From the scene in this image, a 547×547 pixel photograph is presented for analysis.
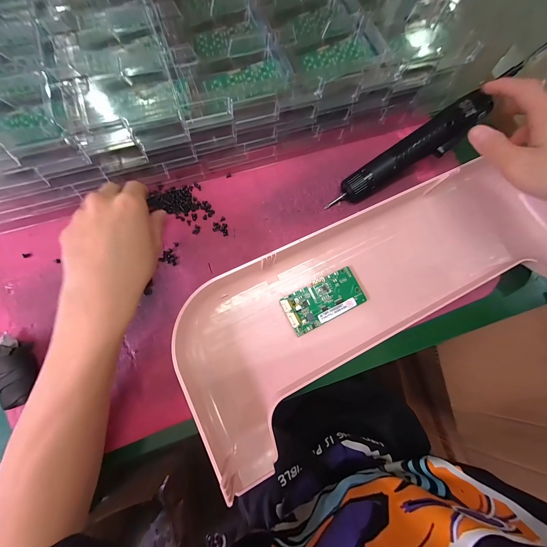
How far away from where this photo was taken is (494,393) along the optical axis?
55.2cm

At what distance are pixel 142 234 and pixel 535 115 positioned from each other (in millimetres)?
377

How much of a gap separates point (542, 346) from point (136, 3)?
822 millimetres

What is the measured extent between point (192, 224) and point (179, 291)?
84 mm

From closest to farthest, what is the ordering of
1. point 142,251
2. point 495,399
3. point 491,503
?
point 142,251, point 491,503, point 495,399

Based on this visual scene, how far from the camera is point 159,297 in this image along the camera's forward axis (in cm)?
26.9

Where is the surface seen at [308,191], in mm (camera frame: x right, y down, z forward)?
(48, -111, 316)

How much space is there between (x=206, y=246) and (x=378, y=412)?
397 millimetres

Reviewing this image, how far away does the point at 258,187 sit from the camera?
1.016 feet

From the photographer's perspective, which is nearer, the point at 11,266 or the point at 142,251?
the point at 142,251

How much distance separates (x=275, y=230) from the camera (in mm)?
297

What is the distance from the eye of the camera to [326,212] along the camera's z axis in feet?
1.020

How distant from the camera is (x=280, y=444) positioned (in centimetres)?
37.2

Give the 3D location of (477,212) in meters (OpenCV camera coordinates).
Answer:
(0.271, -0.081, 0.310)

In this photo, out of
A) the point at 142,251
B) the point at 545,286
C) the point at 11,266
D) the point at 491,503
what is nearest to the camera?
the point at 142,251

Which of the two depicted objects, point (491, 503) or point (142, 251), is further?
point (491, 503)

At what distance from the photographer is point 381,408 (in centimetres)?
40.7

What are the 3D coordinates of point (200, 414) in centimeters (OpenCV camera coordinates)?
(-7.2, 13.8, 22.8)

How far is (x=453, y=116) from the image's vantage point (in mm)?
282

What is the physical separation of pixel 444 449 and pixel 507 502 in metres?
0.623

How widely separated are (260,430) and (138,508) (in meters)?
0.913

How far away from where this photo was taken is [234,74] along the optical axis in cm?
27.0

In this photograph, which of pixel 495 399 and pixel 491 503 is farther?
pixel 495 399
